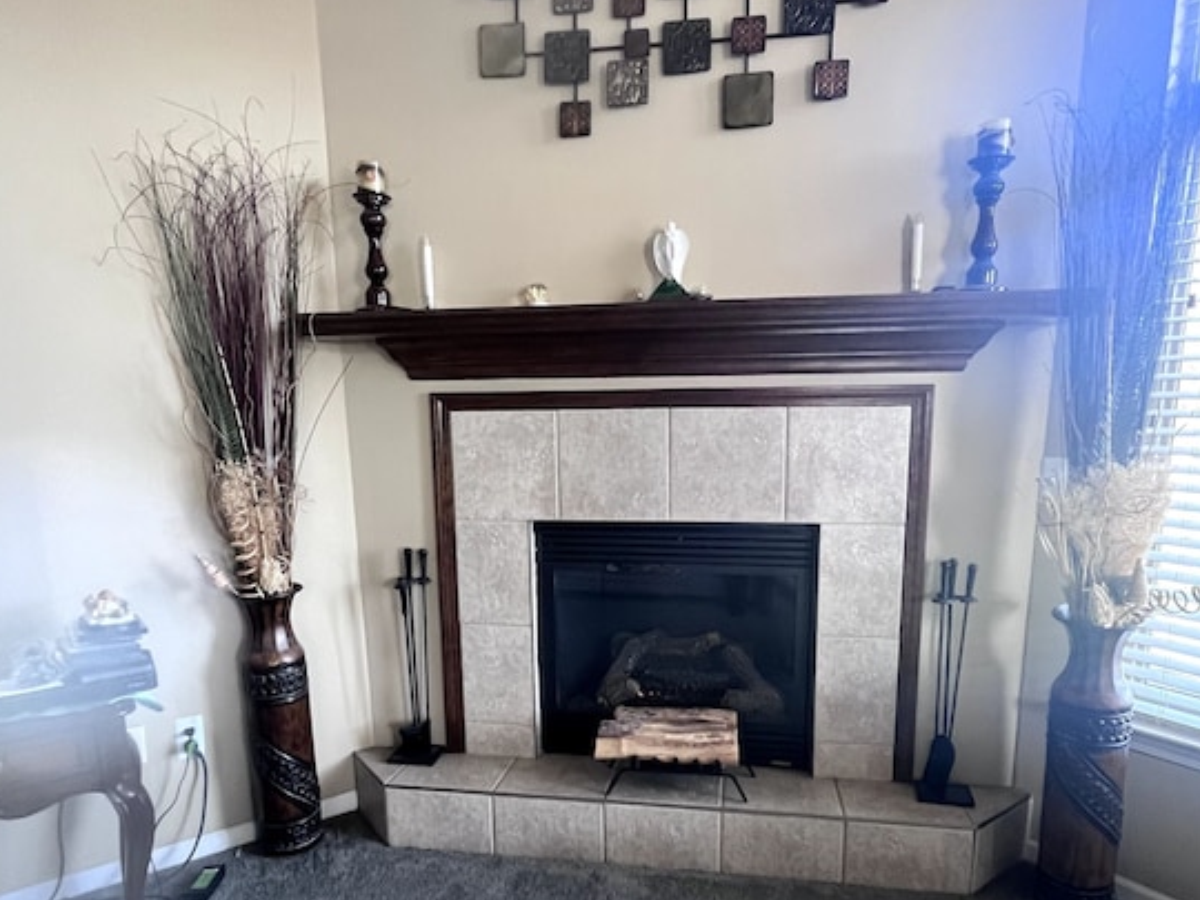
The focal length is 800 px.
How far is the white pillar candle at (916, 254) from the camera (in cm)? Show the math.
Edge pixels: (915, 215), (915, 292)
Real size ≈ 20.2 cm
Apparent size = 292 − 215 = 77 px
Distance = focal length × real size ÷ apparent size = 800 × 20.2 ÷ 77 = 209.9 cm
